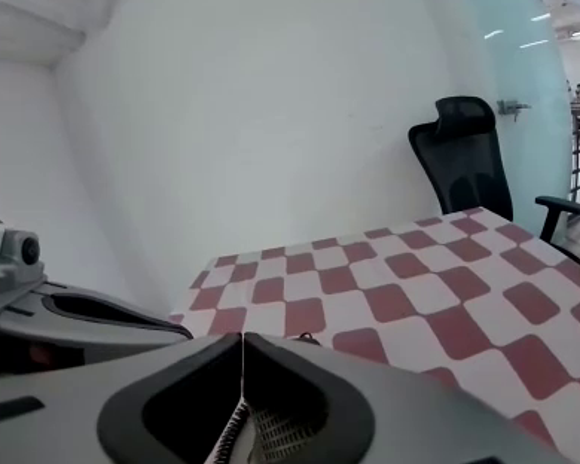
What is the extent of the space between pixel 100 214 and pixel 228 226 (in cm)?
85.4

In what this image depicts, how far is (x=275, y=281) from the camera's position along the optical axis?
47.6 centimetres

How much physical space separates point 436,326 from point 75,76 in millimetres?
1810

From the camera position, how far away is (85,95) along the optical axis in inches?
31.92

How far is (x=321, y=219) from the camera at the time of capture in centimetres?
116.7

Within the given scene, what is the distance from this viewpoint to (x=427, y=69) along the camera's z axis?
2.992ft

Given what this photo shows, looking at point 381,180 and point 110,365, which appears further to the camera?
point 381,180

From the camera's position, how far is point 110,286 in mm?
1103

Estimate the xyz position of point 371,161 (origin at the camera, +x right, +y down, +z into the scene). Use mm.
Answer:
(403, -337, 1072)

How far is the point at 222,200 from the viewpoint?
110.8 centimetres

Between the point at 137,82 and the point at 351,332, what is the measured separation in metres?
1.35

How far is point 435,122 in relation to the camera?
2.988 feet

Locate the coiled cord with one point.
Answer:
[223, 455]

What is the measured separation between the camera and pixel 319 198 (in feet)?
3.70

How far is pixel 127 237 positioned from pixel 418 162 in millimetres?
1704

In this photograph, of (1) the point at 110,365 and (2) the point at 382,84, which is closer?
(1) the point at 110,365

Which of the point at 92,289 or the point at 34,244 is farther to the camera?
the point at 92,289

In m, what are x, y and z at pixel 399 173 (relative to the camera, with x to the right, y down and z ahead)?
(0.556, -0.286, 1.095)
